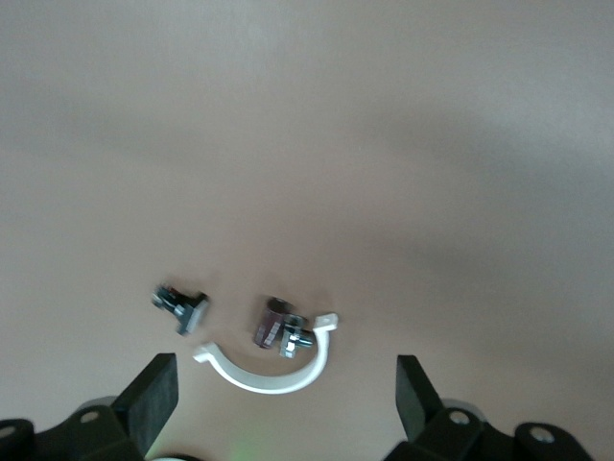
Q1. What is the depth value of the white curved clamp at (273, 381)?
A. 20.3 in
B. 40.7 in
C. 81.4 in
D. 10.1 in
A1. A

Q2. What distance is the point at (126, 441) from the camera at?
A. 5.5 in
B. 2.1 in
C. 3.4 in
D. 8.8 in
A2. C

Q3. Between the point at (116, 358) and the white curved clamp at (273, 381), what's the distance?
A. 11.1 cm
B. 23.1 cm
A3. B

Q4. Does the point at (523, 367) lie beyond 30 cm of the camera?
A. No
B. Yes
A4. B

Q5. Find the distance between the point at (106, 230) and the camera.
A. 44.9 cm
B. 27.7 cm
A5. A

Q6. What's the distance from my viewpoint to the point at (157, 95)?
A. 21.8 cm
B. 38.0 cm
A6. B

